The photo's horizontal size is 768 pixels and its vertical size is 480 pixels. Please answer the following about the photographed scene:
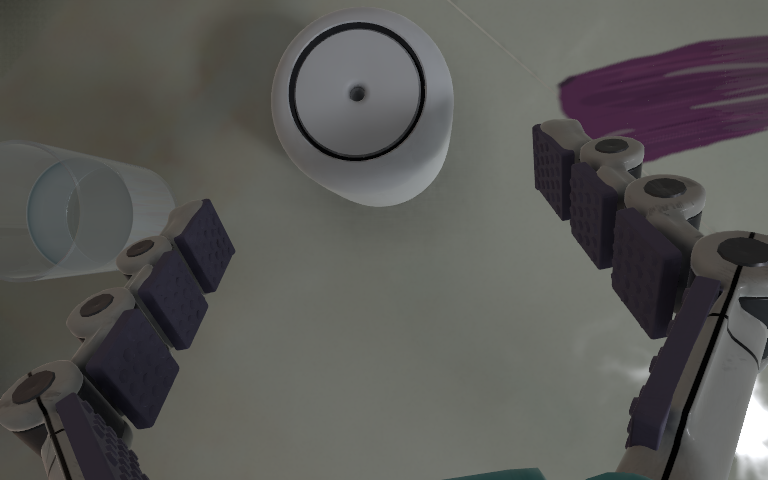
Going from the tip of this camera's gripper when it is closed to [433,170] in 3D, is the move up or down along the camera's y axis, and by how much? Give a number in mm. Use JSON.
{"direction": "up", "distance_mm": 20}

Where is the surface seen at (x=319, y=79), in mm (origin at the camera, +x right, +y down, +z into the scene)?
(-26, -64, 181)

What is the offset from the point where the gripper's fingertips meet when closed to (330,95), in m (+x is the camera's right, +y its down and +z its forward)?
(-0.018, -0.044, 0.032)

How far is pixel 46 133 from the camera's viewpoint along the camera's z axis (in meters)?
0.313

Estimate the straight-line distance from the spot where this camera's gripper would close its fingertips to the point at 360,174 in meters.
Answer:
0.035

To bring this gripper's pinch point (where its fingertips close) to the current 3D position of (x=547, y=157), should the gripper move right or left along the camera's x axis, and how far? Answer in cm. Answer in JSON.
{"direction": "right", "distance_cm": 5.1}

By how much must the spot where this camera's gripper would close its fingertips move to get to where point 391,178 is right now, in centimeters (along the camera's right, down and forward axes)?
(0.6, -1.2, 3.6)

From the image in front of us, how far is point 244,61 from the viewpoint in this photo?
29.9 cm

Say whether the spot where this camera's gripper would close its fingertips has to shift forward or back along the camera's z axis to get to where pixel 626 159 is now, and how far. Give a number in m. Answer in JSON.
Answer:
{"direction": "back", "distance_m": 0.037}

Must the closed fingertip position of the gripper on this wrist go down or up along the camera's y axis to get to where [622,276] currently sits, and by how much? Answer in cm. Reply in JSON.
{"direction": "down", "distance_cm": 2.1}

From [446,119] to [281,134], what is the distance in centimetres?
6.7

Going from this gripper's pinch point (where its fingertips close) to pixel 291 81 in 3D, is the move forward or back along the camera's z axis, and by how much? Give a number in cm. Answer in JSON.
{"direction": "forward", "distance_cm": 3.5}

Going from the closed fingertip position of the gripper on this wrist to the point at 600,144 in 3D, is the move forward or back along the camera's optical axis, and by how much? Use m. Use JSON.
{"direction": "back", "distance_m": 0.030}

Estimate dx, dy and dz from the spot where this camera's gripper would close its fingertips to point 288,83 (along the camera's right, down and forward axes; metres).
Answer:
(-0.035, -0.049, 0.033)

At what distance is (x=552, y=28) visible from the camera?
0.280 m

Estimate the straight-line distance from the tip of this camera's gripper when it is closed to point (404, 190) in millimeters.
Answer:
66

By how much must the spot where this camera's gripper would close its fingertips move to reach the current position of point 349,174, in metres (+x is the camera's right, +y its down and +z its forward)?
(-0.010, -0.013, 0.033)

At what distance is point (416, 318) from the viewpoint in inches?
11.47

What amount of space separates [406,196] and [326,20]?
0.307 feet

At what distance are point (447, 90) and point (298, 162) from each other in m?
0.067
